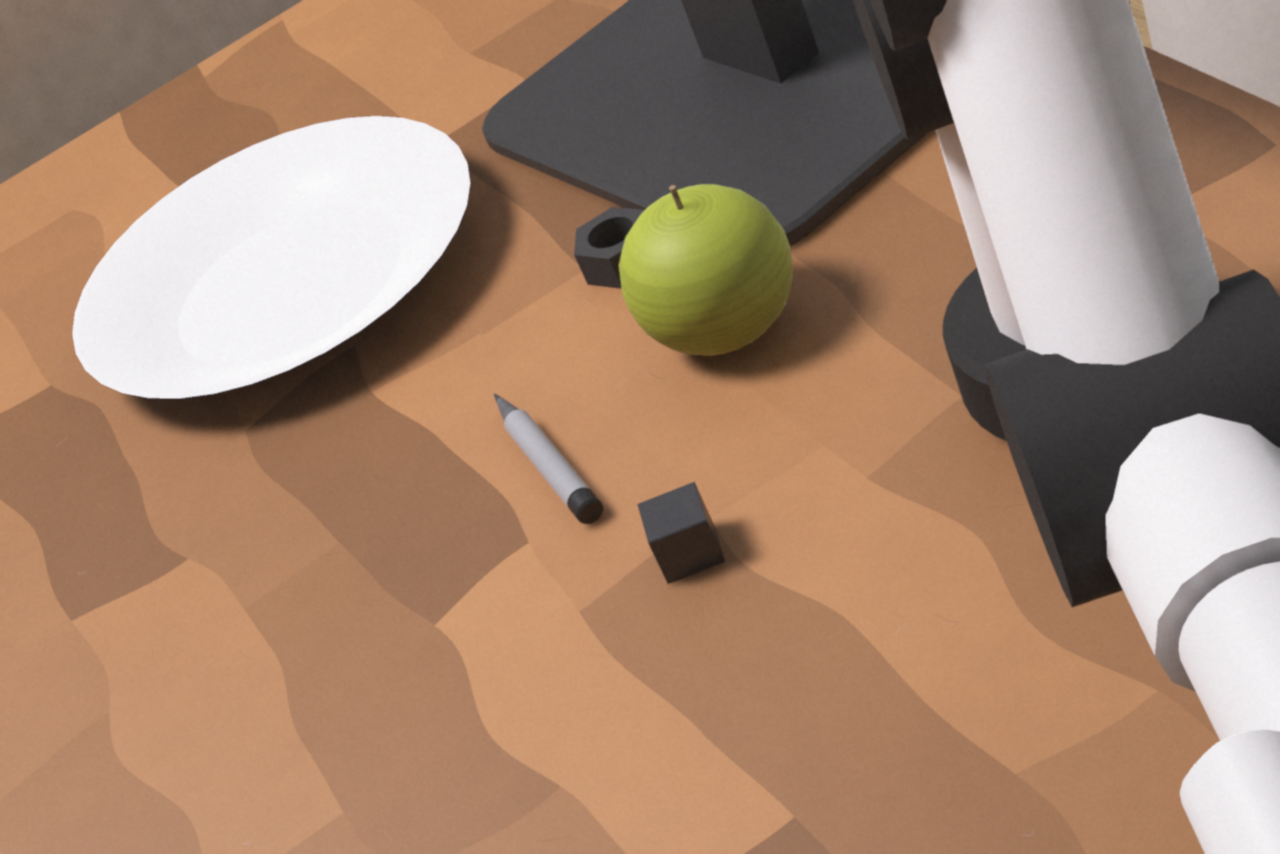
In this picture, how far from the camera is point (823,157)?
around 916 mm

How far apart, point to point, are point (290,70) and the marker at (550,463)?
around 424 mm

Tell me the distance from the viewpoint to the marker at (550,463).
around 826 mm

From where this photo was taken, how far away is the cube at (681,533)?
around 758 mm

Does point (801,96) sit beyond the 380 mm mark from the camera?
yes

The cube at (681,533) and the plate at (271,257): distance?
around 343 mm

